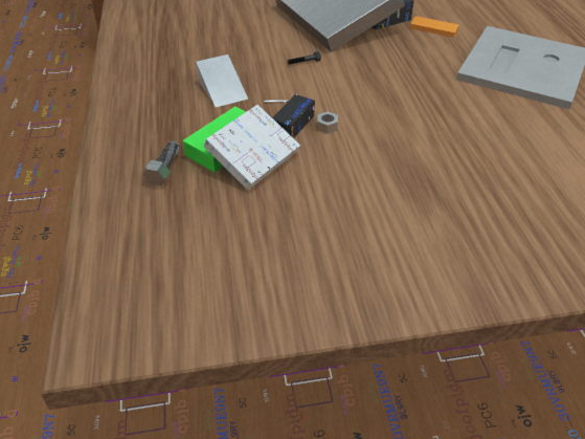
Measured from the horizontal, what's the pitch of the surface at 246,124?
24°
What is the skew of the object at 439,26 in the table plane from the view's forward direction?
65°
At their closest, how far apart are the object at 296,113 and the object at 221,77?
6.9 cm
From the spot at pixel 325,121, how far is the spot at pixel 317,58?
15.2 cm
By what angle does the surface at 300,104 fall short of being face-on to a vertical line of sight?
1°
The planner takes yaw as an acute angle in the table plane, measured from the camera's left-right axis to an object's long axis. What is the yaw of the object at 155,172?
75°
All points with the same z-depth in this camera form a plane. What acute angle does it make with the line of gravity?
45°
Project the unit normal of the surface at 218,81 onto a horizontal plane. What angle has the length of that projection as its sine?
23°
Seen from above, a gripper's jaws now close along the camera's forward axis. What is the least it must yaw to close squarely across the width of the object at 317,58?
21°
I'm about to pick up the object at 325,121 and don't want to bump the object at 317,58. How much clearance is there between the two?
14.1 cm
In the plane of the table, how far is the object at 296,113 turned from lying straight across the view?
61°
